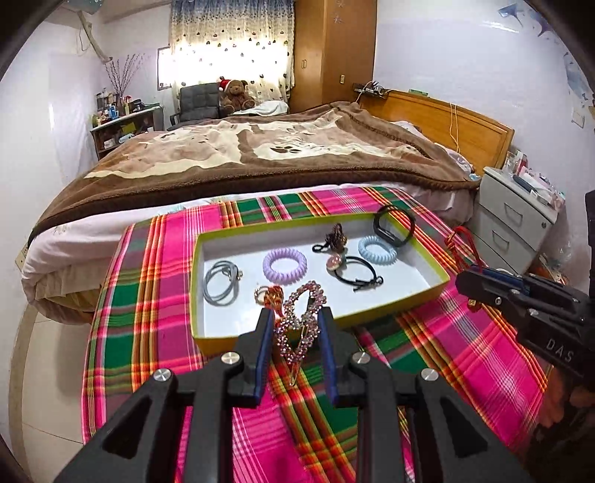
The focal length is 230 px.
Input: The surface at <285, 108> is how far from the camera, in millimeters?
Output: roughly 2051 mm
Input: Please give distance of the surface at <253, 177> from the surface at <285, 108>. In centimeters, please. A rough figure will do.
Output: roughly 205 cm
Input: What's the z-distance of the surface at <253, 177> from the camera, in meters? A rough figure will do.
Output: roughly 0.51 m
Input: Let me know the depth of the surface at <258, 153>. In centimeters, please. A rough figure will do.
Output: roughly 84 cm
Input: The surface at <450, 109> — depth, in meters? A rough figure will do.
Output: roughly 0.98 m
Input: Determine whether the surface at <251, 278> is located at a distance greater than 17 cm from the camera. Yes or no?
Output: yes
